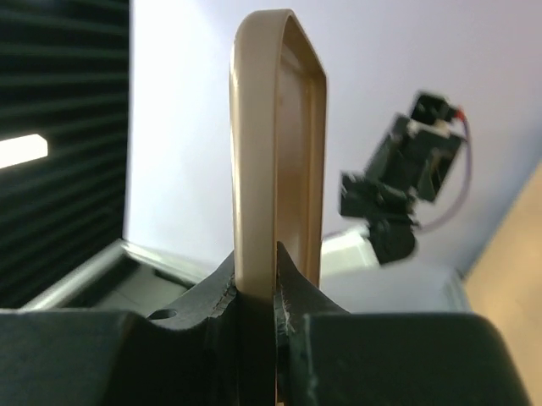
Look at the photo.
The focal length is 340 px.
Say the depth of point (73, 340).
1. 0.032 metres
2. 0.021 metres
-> 1
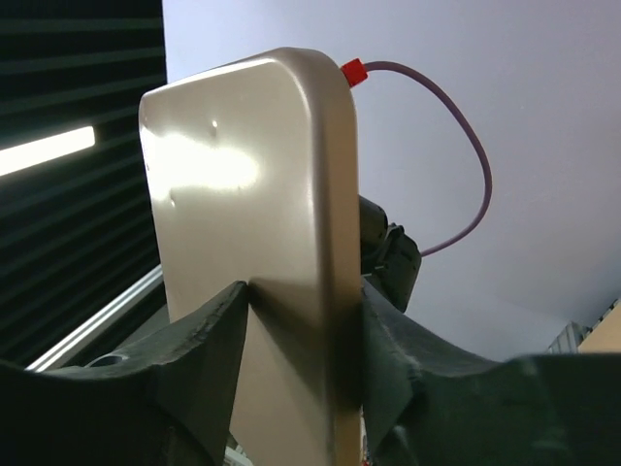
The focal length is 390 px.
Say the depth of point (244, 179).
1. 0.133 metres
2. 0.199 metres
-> 1
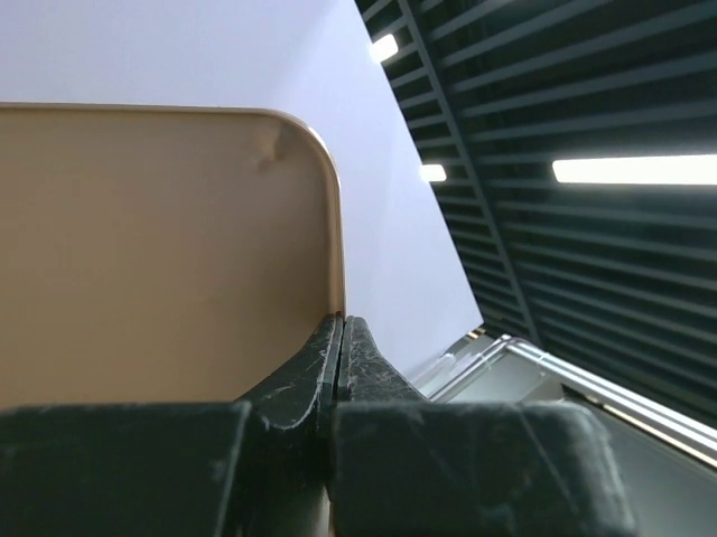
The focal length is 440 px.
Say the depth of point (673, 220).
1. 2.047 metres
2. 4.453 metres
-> 1
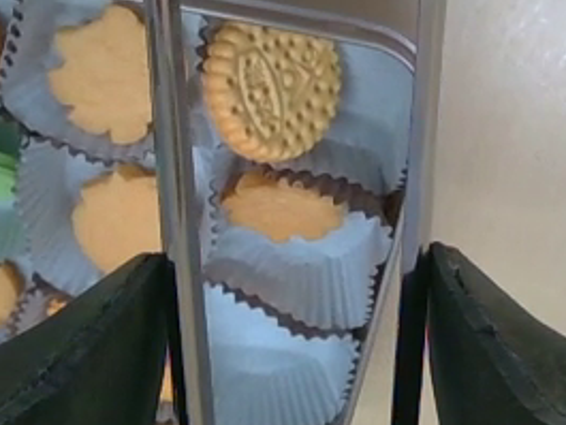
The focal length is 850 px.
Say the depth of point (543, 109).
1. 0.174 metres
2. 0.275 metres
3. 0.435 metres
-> 2
